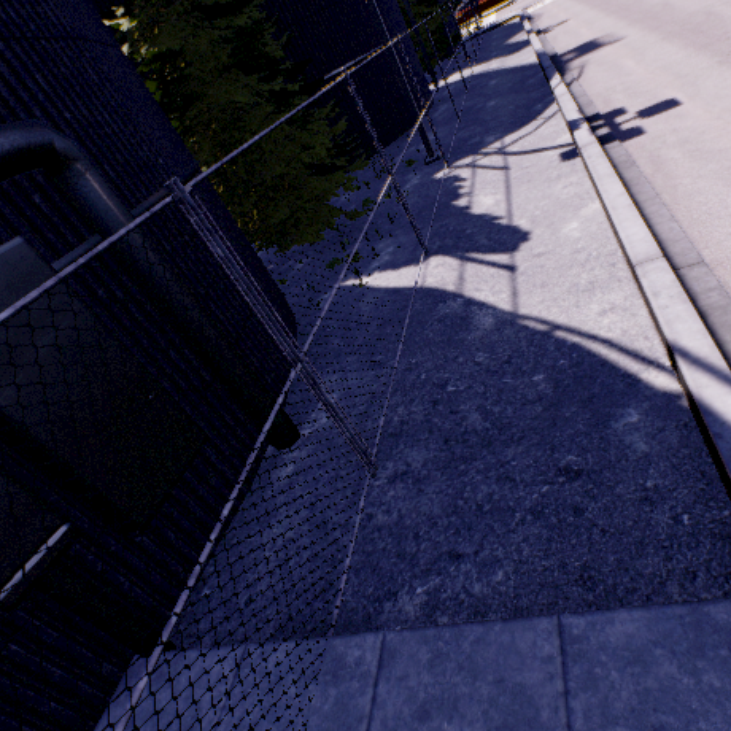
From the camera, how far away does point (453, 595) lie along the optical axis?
372 centimetres

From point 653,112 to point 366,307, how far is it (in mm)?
7394

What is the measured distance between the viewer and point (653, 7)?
1876cm

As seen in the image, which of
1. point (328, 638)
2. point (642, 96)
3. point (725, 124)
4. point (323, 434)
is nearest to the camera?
point (328, 638)

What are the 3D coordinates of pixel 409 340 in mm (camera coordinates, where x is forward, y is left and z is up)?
(7093, -646, 336)

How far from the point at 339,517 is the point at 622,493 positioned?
2614mm

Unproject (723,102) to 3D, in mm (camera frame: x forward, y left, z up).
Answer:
(8762, -6578, 4814)

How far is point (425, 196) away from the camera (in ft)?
40.4

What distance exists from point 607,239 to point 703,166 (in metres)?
1.87

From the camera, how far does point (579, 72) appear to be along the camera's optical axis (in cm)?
1582

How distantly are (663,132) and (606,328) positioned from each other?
5.69m

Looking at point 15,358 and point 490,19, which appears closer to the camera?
point 15,358

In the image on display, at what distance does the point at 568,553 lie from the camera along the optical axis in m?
3.65

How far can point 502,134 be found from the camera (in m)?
14.2

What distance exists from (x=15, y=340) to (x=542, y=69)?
19750 mm

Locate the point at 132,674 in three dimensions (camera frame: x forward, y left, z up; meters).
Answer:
(4.51, 1.95, -2.64)

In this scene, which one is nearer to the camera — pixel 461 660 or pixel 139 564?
pixel 461 660

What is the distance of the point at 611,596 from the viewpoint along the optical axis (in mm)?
3327

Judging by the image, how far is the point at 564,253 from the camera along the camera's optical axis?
25.0 feet

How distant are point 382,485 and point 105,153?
4.59 m

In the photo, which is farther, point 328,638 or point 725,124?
point 725,124

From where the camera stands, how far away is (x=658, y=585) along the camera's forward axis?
10.8 feet

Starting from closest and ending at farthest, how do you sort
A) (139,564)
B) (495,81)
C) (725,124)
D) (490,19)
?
(139,564) < (725,124) < (495,81) < (490,19)
